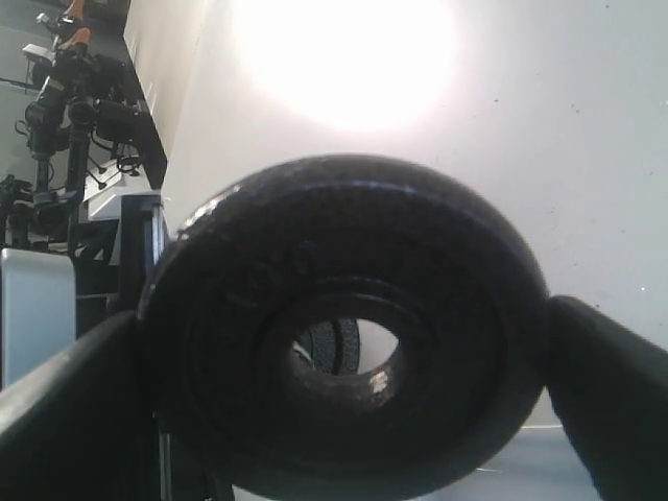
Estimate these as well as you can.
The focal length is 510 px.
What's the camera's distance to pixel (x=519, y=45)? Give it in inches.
Close to 10.7 inches.
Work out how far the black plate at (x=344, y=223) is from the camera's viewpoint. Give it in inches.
Maybe 3.6 inches.
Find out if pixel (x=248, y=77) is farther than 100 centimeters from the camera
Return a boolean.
False
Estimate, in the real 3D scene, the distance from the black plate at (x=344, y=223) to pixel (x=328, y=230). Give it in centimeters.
Looks like 0.3 centimeters.
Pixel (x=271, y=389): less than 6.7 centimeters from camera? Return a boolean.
False
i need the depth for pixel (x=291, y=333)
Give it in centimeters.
Roughly 9.8 centimeters from the viewpoint.
